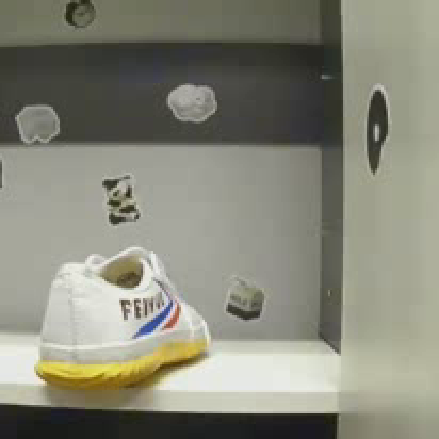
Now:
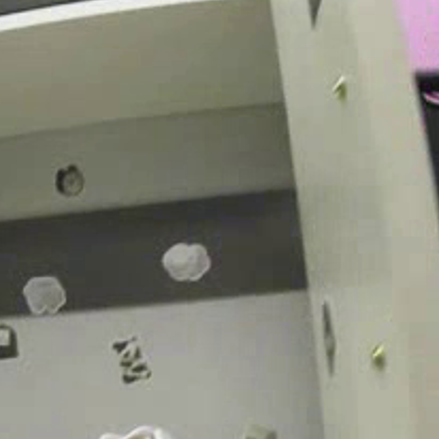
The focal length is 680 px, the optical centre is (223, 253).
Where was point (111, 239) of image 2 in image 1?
[116, 75]
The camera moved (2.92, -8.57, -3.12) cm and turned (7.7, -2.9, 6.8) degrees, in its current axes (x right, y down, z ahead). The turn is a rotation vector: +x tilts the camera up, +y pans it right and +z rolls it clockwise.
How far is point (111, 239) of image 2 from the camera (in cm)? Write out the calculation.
In image 1: (116, 75)
Lens distortion: too large to triangulate
Depth by eye: about 75.7 cm
